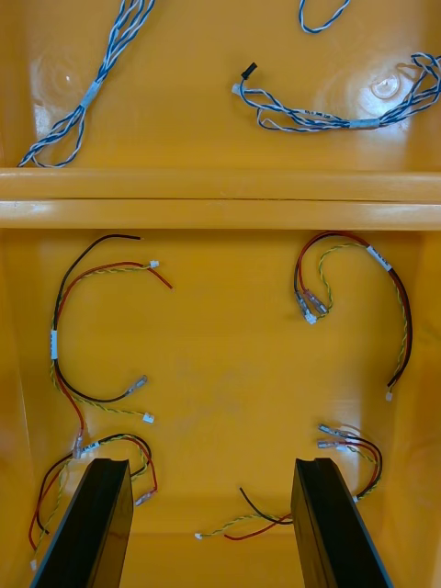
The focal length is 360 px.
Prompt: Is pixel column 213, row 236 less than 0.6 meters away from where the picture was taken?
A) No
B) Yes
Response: B

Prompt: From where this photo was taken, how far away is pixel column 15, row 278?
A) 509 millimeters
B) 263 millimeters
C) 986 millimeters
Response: B

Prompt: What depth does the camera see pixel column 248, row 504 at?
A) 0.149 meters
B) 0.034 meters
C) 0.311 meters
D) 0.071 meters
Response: C

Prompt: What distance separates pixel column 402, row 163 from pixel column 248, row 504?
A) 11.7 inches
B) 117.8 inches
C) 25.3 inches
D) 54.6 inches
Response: A

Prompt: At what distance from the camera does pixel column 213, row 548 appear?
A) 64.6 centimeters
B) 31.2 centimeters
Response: B

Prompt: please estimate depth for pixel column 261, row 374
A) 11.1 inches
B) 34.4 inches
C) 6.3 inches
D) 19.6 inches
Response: A

